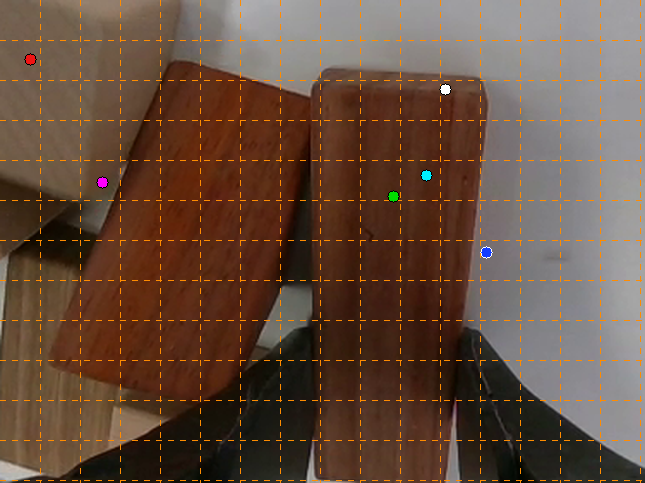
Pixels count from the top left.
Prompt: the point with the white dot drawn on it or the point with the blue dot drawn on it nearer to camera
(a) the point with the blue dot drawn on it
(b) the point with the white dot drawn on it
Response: b

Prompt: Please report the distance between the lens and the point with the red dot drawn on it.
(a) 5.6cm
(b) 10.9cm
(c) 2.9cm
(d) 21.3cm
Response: b

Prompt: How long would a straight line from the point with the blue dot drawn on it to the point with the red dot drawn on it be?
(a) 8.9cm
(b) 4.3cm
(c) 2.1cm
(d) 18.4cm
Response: a

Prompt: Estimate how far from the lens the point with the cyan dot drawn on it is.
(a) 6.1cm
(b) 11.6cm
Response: b

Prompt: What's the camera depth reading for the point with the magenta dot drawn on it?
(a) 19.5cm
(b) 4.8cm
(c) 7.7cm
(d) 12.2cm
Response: d

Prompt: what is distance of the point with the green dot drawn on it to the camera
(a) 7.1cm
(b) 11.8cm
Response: b

